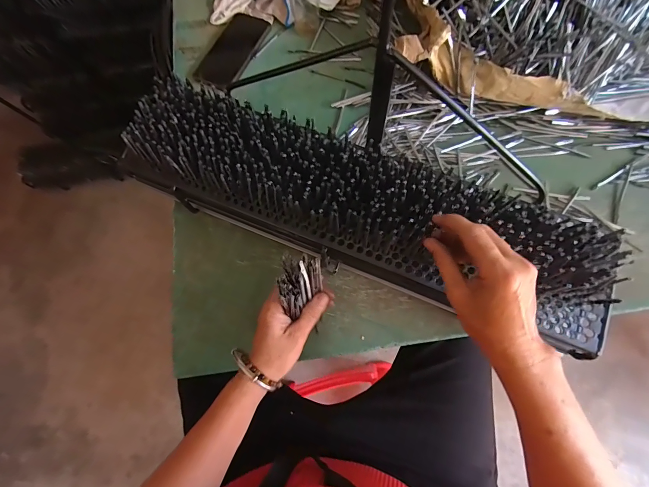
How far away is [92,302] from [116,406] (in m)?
0.343

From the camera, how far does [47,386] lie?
42.75 inches

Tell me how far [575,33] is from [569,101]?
0.286 feet

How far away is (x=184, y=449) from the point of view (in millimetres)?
317

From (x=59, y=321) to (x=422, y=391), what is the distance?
1.186 metres

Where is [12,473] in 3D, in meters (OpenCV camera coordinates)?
(-0.986, 0.728, 1.011)

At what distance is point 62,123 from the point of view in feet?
3.815

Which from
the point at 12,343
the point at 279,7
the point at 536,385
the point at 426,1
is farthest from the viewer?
the point at 12,343

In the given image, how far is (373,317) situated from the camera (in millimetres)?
429

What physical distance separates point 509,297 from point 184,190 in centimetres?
38.6

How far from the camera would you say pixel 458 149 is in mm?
494

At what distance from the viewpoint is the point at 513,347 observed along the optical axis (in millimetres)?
253

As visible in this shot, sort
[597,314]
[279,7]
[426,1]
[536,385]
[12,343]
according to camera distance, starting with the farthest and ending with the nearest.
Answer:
[12,343] → [279,7] → [426,1] → [597,314] → [536,385]

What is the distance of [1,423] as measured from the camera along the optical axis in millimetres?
1092

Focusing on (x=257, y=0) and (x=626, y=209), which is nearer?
(x=626, y=209)

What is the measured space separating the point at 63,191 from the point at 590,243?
1.565 meters

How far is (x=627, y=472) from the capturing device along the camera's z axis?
35.78 inches

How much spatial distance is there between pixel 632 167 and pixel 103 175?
1.518 metres

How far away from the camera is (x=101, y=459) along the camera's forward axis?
938 millimetres

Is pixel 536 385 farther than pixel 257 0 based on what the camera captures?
No

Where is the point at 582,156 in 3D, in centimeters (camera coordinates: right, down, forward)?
(38.9, -13.1, 48.2)

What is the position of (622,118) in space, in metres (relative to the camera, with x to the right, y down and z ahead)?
(0.444, -0.186, 0.476)

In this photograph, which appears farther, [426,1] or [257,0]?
[257,0]
